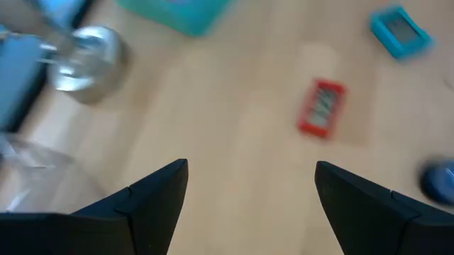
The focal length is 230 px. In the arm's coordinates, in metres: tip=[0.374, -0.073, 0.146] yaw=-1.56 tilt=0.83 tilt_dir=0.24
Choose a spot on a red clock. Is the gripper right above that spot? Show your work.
Red clock: pixel (323, 103)
Spot straight below the gripper: (273, 208)
Gap right in the picture ≈ 0.065 m
Gap up in the picture ≈ 0.106 m
Picture right, in the arm's axes = (cos(yaw), sin(yaw)) = (cos(-1.56), sin(-1.56)) = (0.011, -1.000)
Picture up, in the arm's axes = (-sin(yaw), cos(yaw)) = (1.000, 0.011)
Move = gap right * picture right + gap up * picture up = 0.065 * (0.011, -1.000) + 0.106 * (1.000, 0.011) = (0.107, -0.064) m
Goal = tip + move = (0.374, -0.073) + (0.107, -0.064) = (0.481, -0.137) m
Distance to move = sqrt(0.107^2 + (-0.064)^2) = 0.125 m
Lined up (within 0.02 m)? 0.125 >= 0.02, so no
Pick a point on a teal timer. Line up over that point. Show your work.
Teal timer: pixel (406, 40)
Spot straight below the gripper: (273, 208)
Gap right in the picture ≈ 0.163 m
Gap up in the picture ≈ 0.171 m
Picture right, in the arm's axes = (cos(yaw), sin(yaw)) = (cos(-1.56), sin(-1.56)) = (0.011, -1.000)
Picture up, in the arm's axes = (-sin(yaw), cos(yaw)) = (1.000, 0.011)
Move = gap right * picture right + gap up * picture up = 0.163 * (0.011, -1.000) + 0.171 * (1.000, 0.011) = (0.173, -0.161) m
Goal = tip + move = (0.374, -0.073) + (0.173, -0.161) = (0.547, -0.234) m
Distance to move = sqrt(0.173^2 + (-0.161)^2) = 0.236 m
Lined up to begin with (within 0.02 m)? 0.236 >= 0.02, so no
